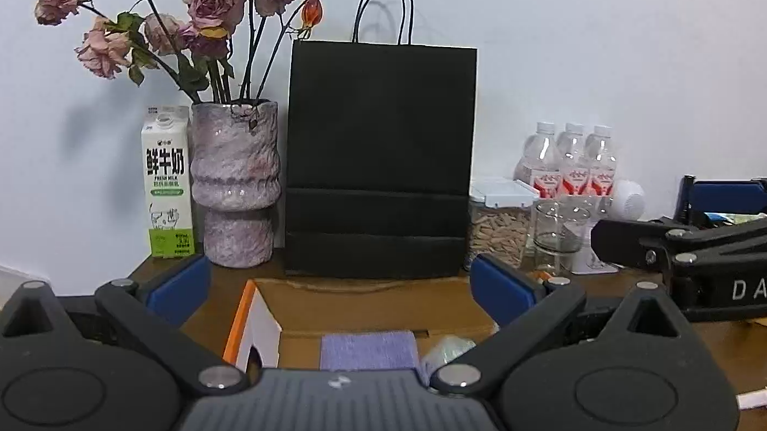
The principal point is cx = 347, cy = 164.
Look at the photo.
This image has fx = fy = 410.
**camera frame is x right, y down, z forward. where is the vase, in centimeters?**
-14.2, 0.3, 54.0

